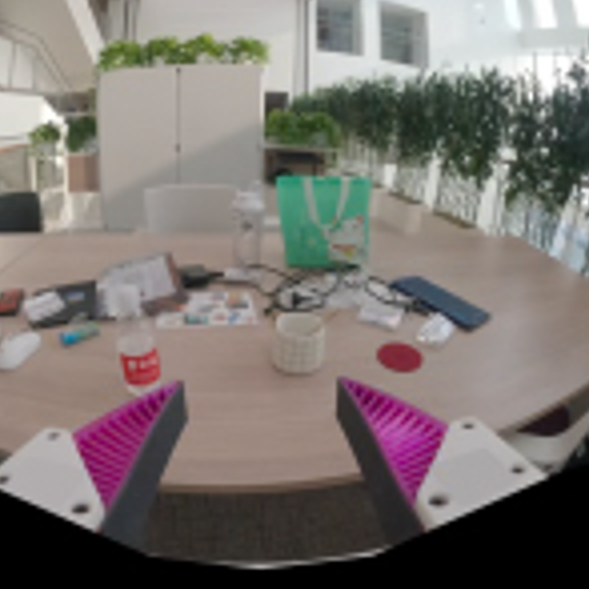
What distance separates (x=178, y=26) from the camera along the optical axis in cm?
531.8

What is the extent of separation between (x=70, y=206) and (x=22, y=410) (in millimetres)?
3102

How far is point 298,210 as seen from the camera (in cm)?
90.6

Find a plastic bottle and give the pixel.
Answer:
(142, 370)

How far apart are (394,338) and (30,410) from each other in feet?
2.172

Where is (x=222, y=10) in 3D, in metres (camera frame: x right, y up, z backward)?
(-1.365, 5.792, -5.305)

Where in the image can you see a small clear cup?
[298, 338]

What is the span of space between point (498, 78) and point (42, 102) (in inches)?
237.79

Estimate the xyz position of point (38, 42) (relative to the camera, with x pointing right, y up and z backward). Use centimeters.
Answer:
(-388.2, 374.6, -311.5)

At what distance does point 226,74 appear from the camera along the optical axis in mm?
2586

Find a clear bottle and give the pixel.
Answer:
(254, 238)

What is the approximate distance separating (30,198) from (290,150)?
7.923 ft

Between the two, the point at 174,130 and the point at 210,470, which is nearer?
the point at 210,470

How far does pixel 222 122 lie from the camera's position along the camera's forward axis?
2779 millimetres

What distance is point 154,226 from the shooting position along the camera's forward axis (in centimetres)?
127.7

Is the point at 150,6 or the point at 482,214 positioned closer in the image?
the point at 482,214

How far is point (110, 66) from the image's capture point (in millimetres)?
2273

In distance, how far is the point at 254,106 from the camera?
277.4cm

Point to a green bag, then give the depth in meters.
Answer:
[322, 218], 0.903 meters

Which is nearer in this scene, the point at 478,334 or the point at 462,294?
the point at 478,334

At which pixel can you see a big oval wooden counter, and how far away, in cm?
(214,414), 46.8 cm

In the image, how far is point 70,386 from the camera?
0.460 m
